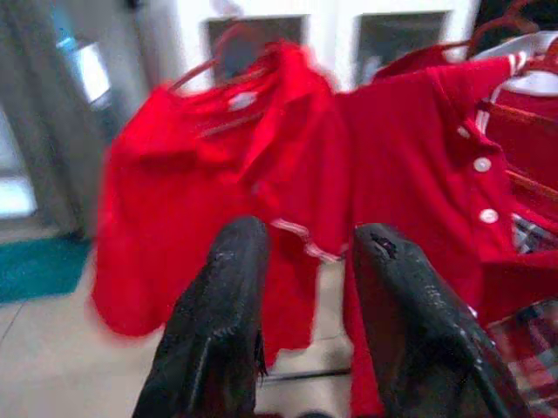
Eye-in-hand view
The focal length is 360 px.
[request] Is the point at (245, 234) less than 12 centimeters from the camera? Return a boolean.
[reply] true
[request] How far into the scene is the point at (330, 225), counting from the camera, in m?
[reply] I'd estimate 0.389 meters.
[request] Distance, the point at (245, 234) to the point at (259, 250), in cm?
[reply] About 0.6 centimeters apart.
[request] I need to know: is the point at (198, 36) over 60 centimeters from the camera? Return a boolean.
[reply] true
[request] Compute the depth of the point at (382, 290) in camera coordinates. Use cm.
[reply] Roughly 7.3 centimeters from the viewpoint.
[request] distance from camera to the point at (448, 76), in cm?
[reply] Looks like 31.0 centimeters.
